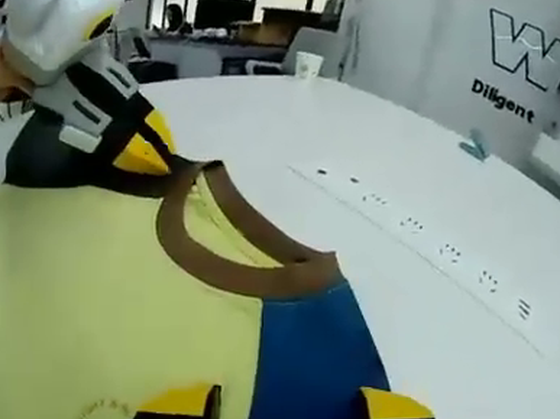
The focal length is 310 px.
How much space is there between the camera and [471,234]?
270 millimetres

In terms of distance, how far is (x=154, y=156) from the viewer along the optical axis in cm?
23.0

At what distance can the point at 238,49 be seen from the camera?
6.273 feet

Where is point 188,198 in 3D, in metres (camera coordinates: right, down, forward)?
(-0.067, -0.009, 0.220)

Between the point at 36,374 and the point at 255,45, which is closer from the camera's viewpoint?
the point at 36,374

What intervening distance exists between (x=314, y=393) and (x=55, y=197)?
0.779 ft

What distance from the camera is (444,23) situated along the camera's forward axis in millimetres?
1812

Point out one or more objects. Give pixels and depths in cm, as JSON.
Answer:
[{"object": "white table", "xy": [492, 364], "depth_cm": 14.2}, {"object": "brown collar", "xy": [232, 260], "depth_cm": 17.8}]

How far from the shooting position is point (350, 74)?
228.4cm

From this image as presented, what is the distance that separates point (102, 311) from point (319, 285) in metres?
0.119

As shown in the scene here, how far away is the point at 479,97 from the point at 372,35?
938mm

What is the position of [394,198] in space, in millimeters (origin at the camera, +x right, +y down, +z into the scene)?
(115, -13, 295)

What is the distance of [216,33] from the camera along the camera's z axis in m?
1.985

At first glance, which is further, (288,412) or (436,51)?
(436,51)

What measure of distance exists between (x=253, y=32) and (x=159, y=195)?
6.962 ft

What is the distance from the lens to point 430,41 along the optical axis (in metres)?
1.857

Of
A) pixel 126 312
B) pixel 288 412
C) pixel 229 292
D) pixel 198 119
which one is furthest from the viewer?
pixel 198 119

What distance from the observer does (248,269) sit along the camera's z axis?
0.172 meters
